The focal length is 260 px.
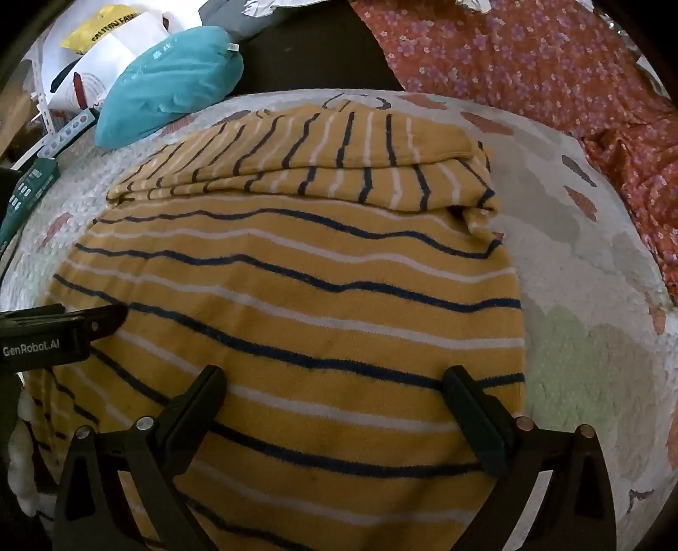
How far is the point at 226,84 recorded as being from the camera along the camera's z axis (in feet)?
1.275

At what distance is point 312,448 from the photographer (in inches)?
3.71

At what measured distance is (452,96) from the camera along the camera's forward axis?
0.386 m

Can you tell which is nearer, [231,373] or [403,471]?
[403,471]

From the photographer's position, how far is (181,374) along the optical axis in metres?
0.111

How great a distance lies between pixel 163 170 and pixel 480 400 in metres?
0.352

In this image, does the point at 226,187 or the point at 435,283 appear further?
the point at 226,187

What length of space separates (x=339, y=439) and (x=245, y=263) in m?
0.111

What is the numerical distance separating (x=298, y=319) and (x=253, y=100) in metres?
0.515

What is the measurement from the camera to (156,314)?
0.131 metres

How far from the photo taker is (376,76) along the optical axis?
0.404m

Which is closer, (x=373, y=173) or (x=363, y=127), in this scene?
(x=373, y=173)

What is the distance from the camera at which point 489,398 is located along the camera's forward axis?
80 millimetres

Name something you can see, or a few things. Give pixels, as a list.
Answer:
- orange floral cloth [551, 72]
- green box [26, 199]
- teal cushion [170, 93]

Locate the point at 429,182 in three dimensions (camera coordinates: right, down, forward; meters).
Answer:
(0.076, -0.086, 0.186)

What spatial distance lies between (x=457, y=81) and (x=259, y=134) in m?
0.426

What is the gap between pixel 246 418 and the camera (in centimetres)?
10.2

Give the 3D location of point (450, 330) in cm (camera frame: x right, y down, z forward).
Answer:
(6.0, 2.1, 12.5)
